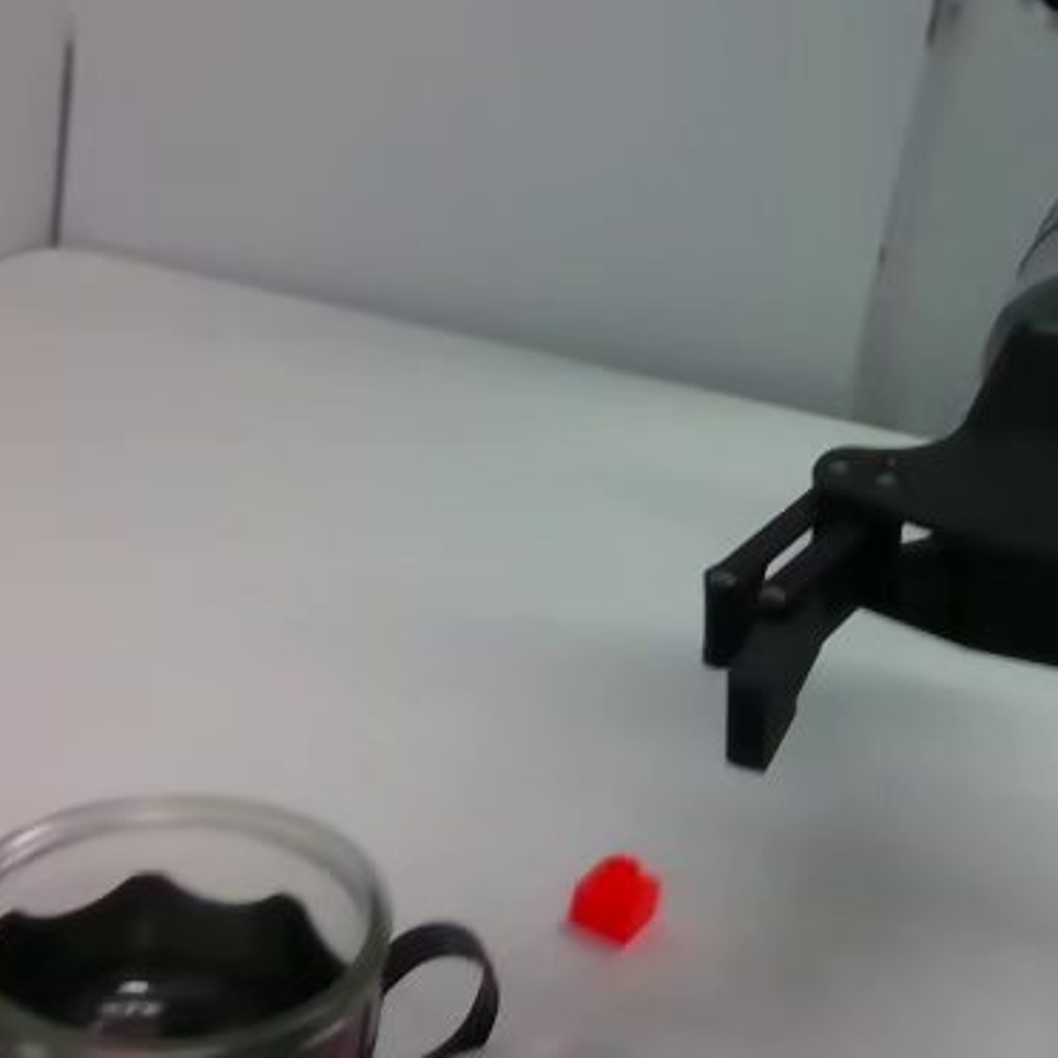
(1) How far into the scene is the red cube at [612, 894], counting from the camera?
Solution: Somewhere near 15.9 in.
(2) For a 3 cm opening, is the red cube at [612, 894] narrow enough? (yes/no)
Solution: Yes.
